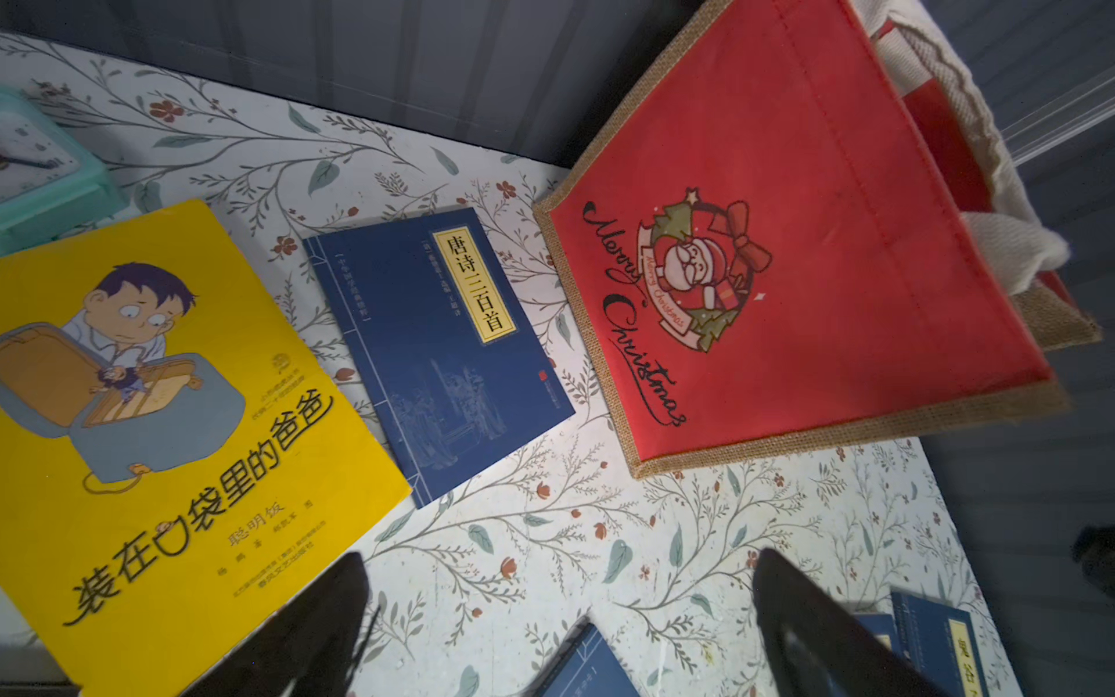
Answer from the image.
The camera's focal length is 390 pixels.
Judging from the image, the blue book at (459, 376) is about 18.3 cm long.
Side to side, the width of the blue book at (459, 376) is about 12.7 cm.
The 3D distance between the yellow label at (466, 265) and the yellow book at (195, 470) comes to 20.1 cm.
